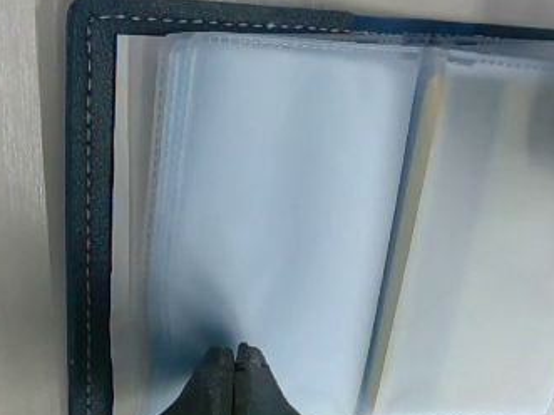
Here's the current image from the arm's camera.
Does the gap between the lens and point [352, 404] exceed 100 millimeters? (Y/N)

Y.

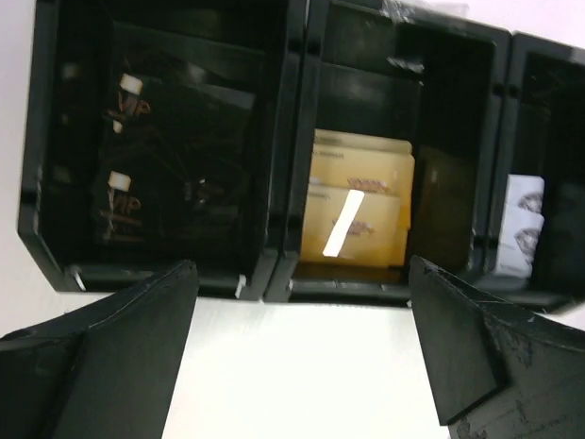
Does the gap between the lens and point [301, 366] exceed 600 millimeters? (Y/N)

N.

